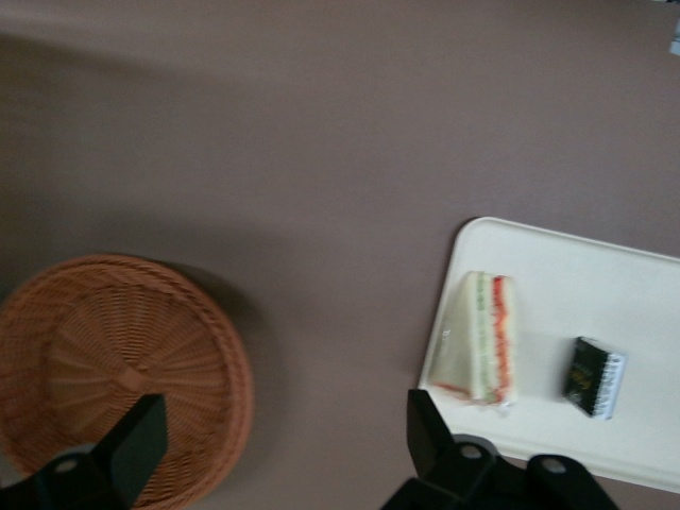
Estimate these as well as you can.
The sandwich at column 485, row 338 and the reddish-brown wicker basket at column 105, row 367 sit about 433 mm from each other.
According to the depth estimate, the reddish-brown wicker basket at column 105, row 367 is 471 mm from the camera.
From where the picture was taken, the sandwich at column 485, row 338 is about 457 mm away.
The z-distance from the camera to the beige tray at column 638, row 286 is 459 mm.
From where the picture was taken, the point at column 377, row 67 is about 441 mm away.
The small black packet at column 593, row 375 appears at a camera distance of 433 mm.
